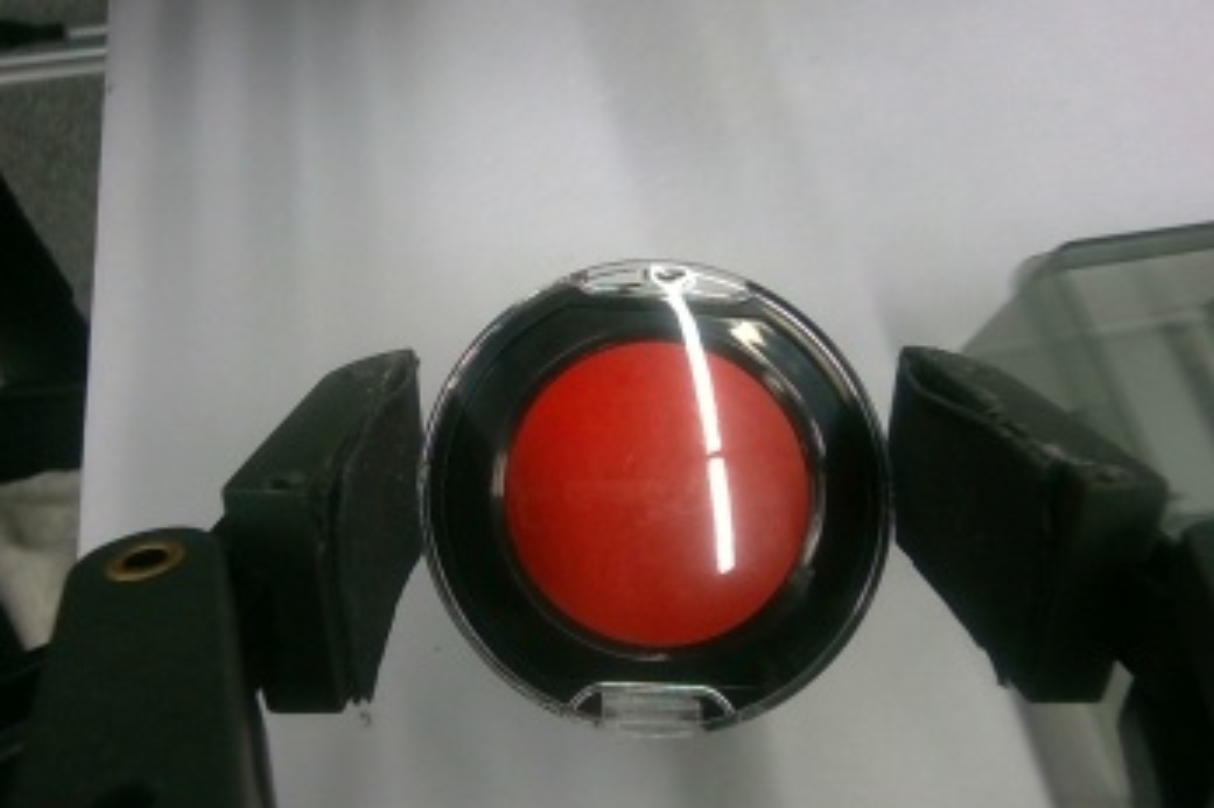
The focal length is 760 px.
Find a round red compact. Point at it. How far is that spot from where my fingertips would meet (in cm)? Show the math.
Where the fingertips would meet: at (660, 463), depth ≈ 11.2 cm
Round red compact: at (655, 477), depth ≈ 8.6 cm
Ahead = object depth − fingertip depth = 8.6 − 11.2 = -2.6 cm
Right of the fingertips ≈ -0.3 cm
Down from the fingertips ≈ 0.0 cm
Distance = √(ahead² + right² + down²) = √((-2.6)² + (-0.3)² + 0.0²) = 2.6 cm
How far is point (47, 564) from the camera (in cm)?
25.1
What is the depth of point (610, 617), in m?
0.084
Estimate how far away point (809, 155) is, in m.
0.193
